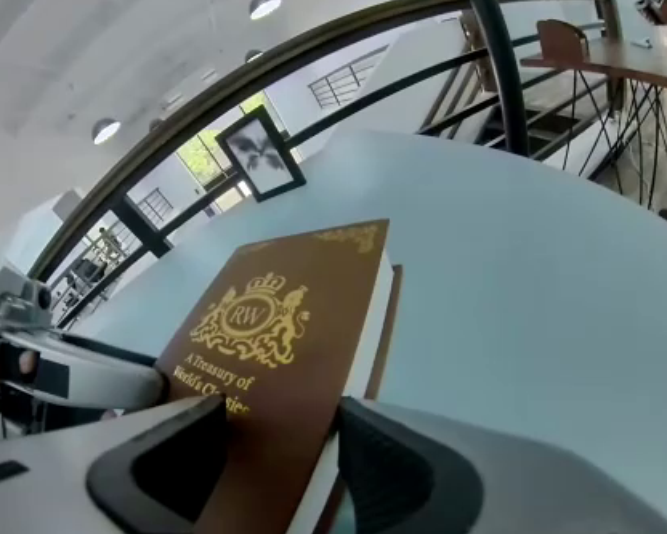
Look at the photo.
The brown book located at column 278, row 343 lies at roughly 11.4 centimeters from the camera.
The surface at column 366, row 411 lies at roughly 7.6 centimeters from the camera.
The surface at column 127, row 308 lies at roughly 40.5 centimeters from the camera.
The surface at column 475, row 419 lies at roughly 10.2 centimeters from the camera.
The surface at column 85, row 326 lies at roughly 47.1 centimeters from the camera.
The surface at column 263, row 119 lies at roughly 34.5 centimeters from the camera.
